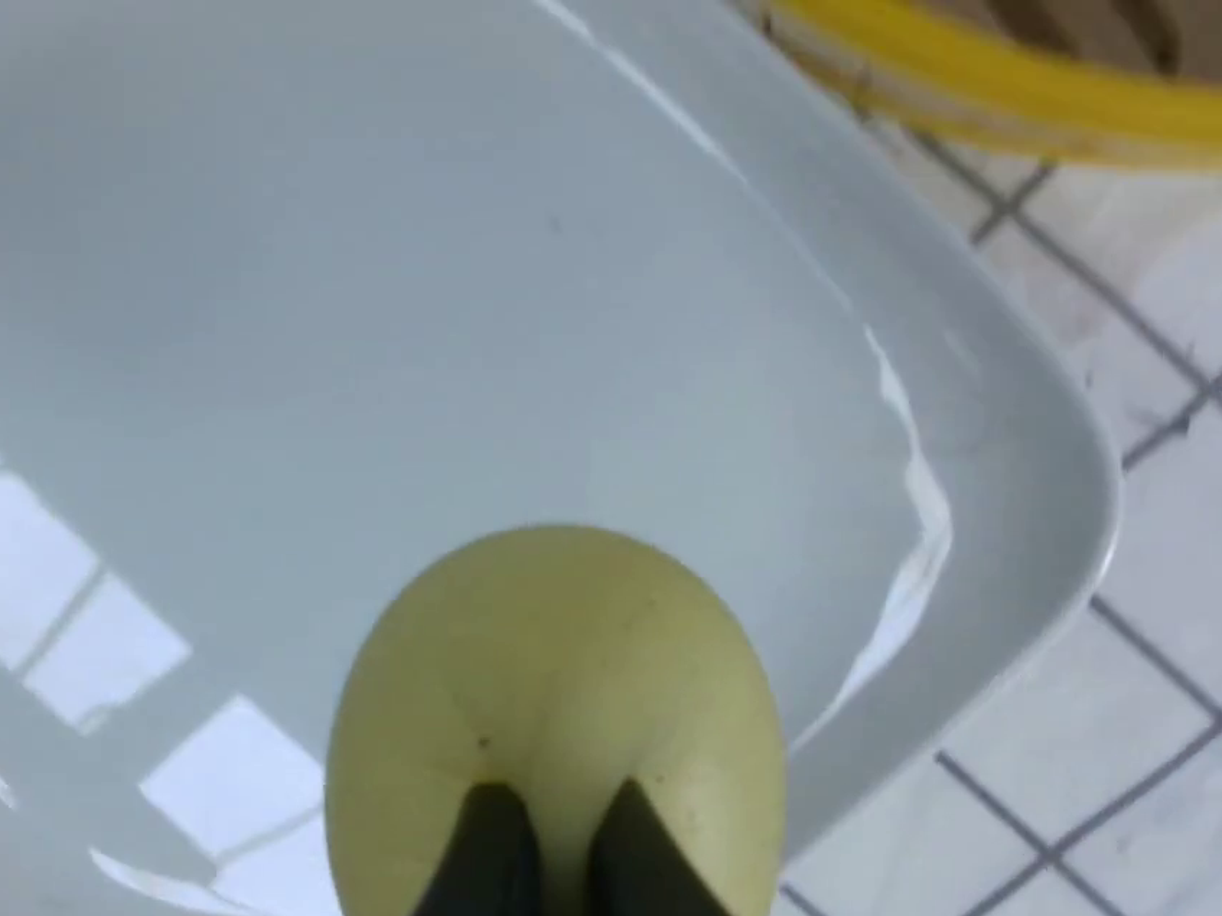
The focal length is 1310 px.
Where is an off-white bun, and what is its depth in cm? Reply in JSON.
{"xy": [557, 675], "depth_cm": 11.6}
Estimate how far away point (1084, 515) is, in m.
0.242
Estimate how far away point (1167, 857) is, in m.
0.253
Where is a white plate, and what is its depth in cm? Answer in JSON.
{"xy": [178, 305], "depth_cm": 27.4}
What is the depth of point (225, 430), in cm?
27.6
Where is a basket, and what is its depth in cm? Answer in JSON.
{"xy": [1095, 81], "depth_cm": 18.7}
